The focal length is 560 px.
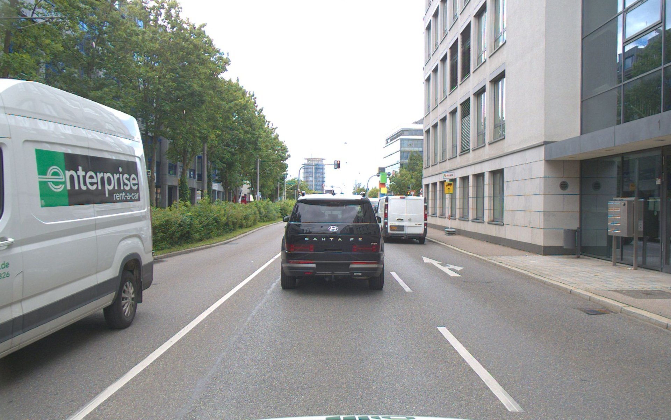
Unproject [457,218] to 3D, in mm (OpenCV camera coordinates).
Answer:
(6033, 596, 29151)

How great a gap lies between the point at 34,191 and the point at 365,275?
542 cm

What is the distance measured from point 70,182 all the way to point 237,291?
16.1 ft

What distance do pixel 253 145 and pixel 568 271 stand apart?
4810cm

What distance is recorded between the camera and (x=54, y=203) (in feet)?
17.8

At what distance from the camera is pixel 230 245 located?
22775mm

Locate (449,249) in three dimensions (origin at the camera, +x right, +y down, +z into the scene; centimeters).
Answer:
(395, 150, 2057)

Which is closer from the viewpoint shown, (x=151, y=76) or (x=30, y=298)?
(x=30, y=298)

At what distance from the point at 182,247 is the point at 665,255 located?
48.3ft

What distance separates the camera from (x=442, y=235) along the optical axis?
28.1 meters

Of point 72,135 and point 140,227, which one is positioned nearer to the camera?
point 72,135

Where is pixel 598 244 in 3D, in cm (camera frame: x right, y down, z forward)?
(787, 111, 1727)

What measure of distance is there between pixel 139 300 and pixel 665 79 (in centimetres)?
1213

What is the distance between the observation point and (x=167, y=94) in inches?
1344

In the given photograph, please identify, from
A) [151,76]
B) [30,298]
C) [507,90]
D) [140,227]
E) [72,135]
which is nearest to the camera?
[30,298]

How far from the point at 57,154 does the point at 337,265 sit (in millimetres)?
4818

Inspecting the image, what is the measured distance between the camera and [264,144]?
69.4m

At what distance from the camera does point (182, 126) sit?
120 feet

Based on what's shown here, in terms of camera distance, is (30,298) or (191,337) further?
(191,337)

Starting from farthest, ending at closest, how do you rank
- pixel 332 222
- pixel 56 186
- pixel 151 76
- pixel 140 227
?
pixel 151 76
pixel 332 222
pixel 140 227
pixel 56 186

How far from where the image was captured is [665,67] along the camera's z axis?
42.4 feet

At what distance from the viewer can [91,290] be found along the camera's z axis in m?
6.15

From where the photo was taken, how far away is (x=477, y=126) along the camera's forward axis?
26.1 metres
